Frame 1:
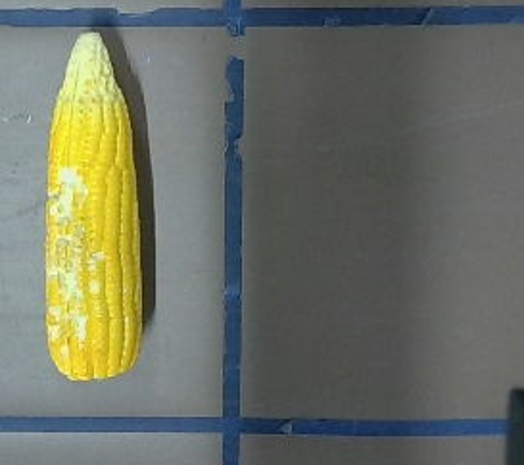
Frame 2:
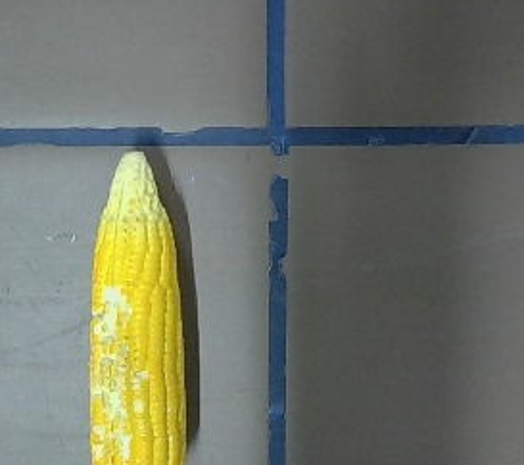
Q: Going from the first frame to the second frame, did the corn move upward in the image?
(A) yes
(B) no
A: B
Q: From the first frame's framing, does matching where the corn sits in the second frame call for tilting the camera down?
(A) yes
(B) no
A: B
